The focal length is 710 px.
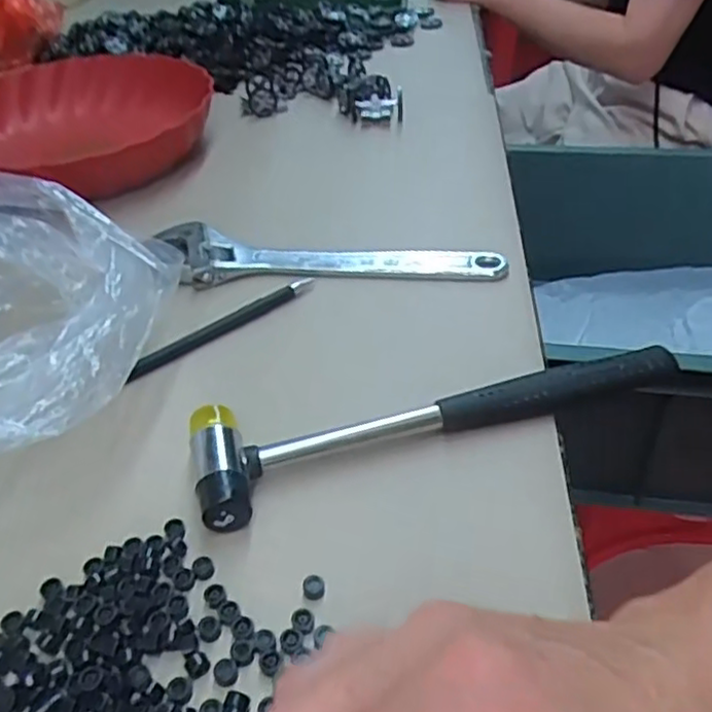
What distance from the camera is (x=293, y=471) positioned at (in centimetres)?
33.5

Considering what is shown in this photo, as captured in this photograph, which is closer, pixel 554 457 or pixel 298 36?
pixel 554 457

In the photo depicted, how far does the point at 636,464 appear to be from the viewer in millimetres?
587

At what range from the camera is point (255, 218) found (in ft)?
2.542

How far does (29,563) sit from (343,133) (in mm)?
479

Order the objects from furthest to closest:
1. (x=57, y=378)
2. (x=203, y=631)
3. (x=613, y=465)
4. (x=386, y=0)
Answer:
(x=386, y=0)
(x=613, y=465)
(x=57, y=378)
(x=203, y=631)

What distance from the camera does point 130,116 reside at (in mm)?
678

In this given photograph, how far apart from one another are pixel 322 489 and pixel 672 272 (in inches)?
24.54

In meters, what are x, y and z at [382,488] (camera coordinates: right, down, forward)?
(0.012, 0.062, 0.333)

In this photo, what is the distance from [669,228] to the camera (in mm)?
773

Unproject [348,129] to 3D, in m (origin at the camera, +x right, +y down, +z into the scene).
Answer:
(-0.007, -0.211, 0.661)

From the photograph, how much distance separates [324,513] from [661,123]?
0.797m

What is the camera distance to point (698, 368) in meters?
0.487

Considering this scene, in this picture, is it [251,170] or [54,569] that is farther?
[251,170]

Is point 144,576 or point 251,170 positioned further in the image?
point 251,170

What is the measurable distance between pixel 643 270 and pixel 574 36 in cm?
28.7

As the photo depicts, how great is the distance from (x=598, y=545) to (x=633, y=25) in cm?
58.0

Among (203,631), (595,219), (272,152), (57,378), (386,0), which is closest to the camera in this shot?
(203,631)

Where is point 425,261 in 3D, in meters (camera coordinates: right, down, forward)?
(0.045, -0.061, 0.461)

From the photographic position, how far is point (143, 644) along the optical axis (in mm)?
278

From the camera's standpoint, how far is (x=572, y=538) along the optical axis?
0.307 m

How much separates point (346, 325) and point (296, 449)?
0.400ft

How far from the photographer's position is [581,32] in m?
0.836
